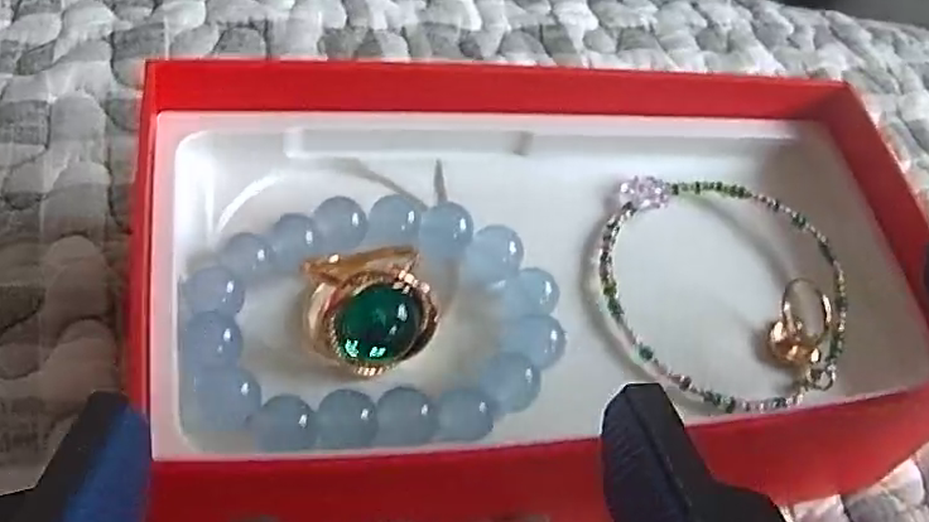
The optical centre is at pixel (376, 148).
Roughly where is the green stone relative to the camera, in cm? Use x right, y up, z forward for the axes and give x, y, z.
Answer:
(-0.1, -3.2, 17.0)
